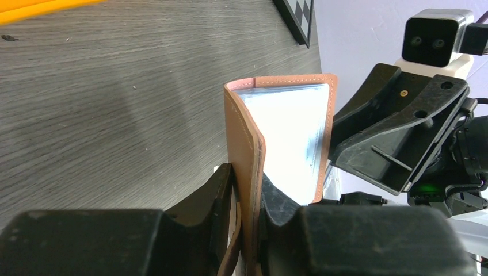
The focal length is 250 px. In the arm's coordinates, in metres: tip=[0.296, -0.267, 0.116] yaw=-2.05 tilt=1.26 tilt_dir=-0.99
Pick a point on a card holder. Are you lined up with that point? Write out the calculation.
Card holder: at (246, 142)
Where the gripper would land, going straight down: (136, 168)
Gap right in the image ≈ -0.042 m (as if seen from straight overhead; perspective puts the point's pixel right of the landing spot)
Gap up in the image ≈ 0.011 m
Image right, in the arm's axes = (cos(yaw), sin(yaw)) = (cos(-2.05), sin(-2.05)) = (-0.461, -0.887)
Image up, in the arm's axes = (-sin(yaw), cos(yaw)) = (0.887, -0.461)
Move = gap right * image right + gap up * image up = -0.042 * (-0.461, -0.887) + 0.011 * (0.887, -0.461) = (0.029, 0.032) m
Target = tip + move = (0.296, -0.267) + (0.029, 0.032) = (0.325, -0.235) m
Length of the move = sqrt(0.029^2 + 0.032^2) = 0.043 m
Lined up (within 0.02 m)? 0.043 >= 0.02, so no
